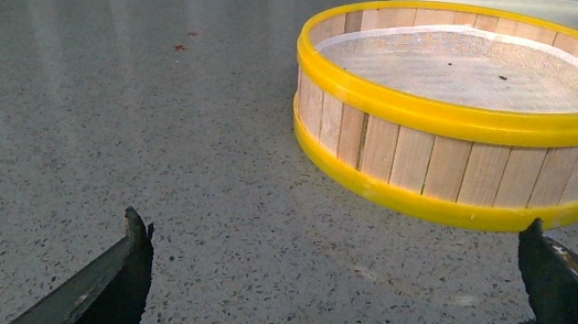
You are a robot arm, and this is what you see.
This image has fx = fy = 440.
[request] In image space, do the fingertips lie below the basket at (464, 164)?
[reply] Yes.
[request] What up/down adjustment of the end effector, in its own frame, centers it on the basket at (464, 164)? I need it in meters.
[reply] Down 0.041 meters.
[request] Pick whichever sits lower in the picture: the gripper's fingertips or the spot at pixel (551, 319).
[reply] The spot at pixel (551, 319).
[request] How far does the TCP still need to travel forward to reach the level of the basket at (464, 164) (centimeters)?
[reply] About 10.1 centimeters.
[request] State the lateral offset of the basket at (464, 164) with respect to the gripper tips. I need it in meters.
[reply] Right 0.074 meters.
